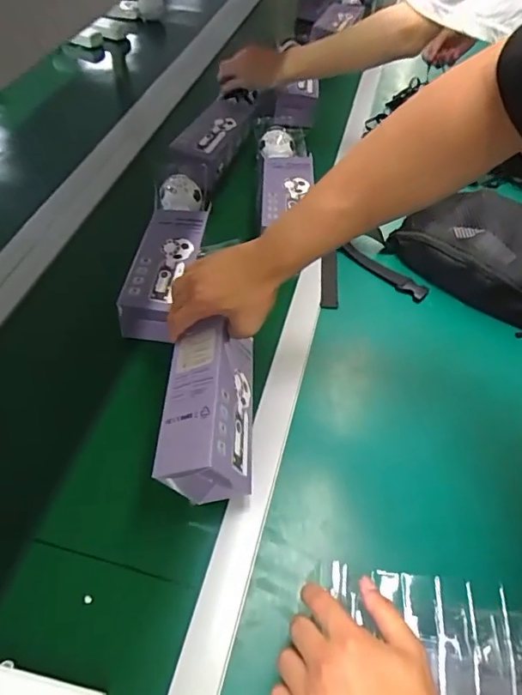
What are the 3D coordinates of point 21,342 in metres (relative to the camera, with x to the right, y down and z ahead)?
(-0.304, -0.006, 0.609)

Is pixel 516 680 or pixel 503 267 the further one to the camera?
pixel 503 267

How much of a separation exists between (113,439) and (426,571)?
1.172 ft

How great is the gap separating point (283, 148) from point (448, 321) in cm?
40.7

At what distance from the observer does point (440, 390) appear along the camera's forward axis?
0.63m

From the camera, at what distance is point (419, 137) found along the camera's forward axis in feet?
1.23

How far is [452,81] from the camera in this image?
0.36m

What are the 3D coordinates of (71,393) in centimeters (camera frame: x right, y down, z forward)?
(-24.6, 6.0, 62.4)

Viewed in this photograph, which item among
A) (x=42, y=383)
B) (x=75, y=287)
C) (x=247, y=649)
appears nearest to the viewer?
(x=247, y=649)

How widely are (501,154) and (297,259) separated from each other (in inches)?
7.21

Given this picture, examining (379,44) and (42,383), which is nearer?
(42,383)

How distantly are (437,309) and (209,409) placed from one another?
0.39m

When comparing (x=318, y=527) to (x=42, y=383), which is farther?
(x=42, y=383)

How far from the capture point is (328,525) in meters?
0.50

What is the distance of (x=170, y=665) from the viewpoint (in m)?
0.42

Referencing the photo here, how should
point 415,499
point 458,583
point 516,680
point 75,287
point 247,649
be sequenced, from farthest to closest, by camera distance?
1. point 75,287
2. point 415,499
3. point 458,583
4. point 247,649
5. point 516,680

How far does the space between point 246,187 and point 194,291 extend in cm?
41.1

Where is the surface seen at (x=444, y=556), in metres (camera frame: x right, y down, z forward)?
(0.191, 0.217, 0.500)

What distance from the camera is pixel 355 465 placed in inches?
21.81

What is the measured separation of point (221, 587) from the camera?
457mm

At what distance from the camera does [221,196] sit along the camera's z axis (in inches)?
31.86

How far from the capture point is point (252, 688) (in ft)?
1.35

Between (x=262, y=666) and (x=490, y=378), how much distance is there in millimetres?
438
